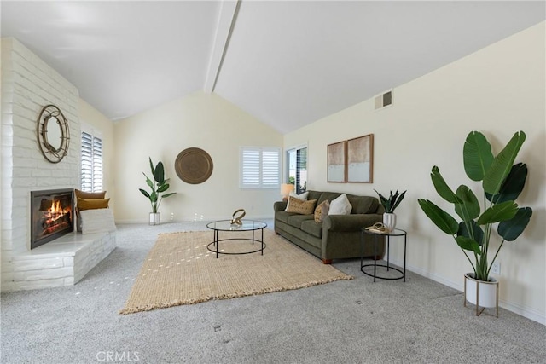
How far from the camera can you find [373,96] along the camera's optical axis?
397 cm

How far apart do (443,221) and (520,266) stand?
0.66 m

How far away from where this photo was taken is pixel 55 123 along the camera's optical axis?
3363 millimetres

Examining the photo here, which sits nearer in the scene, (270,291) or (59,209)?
(270,291)

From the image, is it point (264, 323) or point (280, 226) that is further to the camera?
point (280, 226)

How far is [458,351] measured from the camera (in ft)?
5.68

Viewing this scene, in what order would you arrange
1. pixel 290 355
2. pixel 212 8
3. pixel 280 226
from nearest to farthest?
pixel 290 355
pixel 212 8
pixel 280 226

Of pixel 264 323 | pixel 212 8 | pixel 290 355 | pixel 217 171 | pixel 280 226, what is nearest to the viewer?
pixel 290 355

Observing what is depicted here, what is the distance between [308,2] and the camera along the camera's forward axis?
2.83 meters

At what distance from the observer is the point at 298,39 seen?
137 inches

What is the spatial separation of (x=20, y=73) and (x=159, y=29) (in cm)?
157

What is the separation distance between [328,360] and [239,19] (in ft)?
12.9

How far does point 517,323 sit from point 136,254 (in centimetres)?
427

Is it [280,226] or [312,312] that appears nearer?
[312,312]

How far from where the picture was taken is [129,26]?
3.11 m

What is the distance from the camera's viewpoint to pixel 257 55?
4312 millimetres

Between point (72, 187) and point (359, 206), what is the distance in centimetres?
409

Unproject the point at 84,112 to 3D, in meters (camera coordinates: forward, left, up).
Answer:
(4.75, 3.33, 1.22)

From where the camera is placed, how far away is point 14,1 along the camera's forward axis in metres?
2.28

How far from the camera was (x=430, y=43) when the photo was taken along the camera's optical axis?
269 centimetres

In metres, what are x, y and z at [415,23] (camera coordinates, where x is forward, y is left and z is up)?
(2.53, -1.35, 1.50)

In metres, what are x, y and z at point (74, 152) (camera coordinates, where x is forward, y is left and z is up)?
(3.92, 2.90, 0.44)

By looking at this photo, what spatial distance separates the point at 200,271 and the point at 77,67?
3.10 meters
